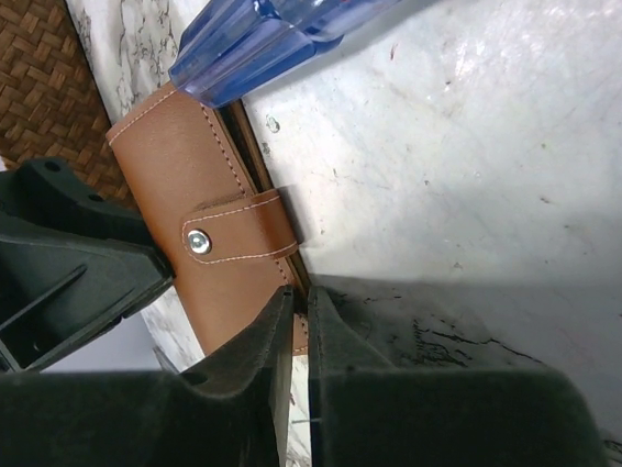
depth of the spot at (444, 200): 8.8 cm
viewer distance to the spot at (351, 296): 13.4 cm
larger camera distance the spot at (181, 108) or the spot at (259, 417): the spot at (181, 108)
